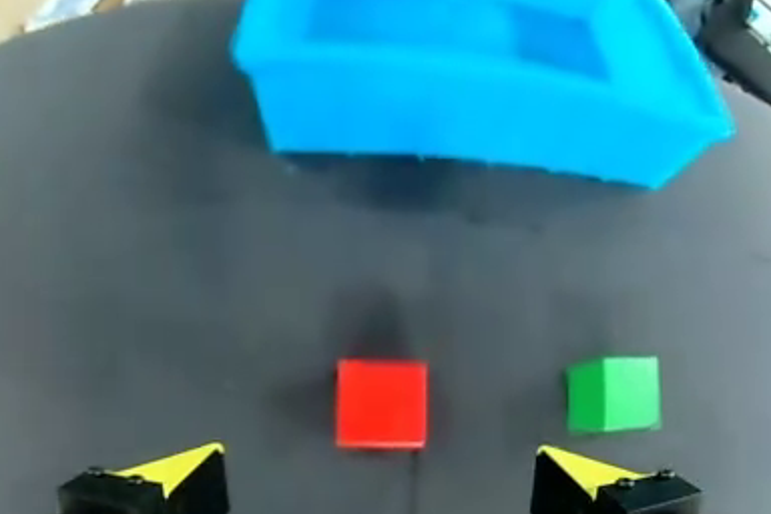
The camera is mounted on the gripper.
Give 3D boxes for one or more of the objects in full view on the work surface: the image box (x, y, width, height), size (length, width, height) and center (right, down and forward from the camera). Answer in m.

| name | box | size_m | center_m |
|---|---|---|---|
| green cube | [566, 357, 95, 77] | [0.034, 0.029, 0.029] | [0.098, 0.058, 0.157] |

